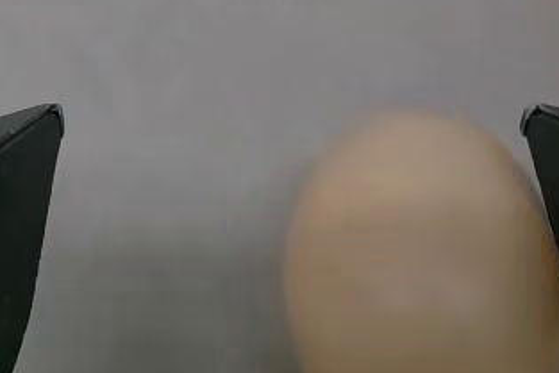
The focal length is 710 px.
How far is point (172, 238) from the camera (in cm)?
11.7
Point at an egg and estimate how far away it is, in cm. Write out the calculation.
Position in the image: (424, 290)
Opposite edges: (292, 334), (554, 252)
Span in pixels = √((554 - 292)² + (334 - 252)²) = 275 px
True span ≈ 3.5 cm
Depth = focal length · true span / span in pixels = 710 · 3.5 / 275 = 9.0 cm
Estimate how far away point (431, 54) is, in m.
0.14
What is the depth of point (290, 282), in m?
0.10
